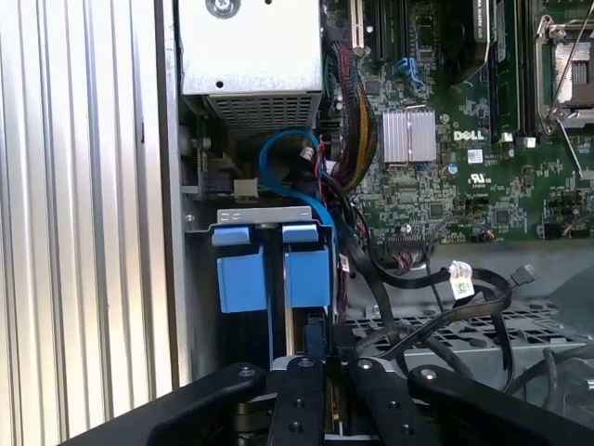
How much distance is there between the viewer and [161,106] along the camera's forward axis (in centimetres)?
16.0

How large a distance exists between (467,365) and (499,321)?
0.119ft

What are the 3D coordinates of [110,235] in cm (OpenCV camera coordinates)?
(-16.4, 0.7, 32.1)

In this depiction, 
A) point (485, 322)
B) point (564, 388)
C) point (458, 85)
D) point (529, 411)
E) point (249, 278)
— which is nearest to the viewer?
point (529, 411)

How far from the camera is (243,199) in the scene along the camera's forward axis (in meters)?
0.23

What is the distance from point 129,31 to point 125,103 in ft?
0.21

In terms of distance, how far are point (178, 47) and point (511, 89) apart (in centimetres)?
25.6

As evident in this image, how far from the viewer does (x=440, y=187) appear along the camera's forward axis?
311 millimetres

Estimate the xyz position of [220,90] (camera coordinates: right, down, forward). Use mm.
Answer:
(-34, -60, 160)

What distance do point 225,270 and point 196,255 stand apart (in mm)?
19

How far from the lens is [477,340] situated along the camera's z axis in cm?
24.8

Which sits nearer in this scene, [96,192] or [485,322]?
[485,322]

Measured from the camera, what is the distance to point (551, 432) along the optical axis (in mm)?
78

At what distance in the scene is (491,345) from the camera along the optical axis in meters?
0.24

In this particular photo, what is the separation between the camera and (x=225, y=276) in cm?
17.1

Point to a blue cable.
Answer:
(289, 158)

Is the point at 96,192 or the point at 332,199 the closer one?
the point at 332,199

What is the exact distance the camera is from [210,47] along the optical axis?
6.29 inches
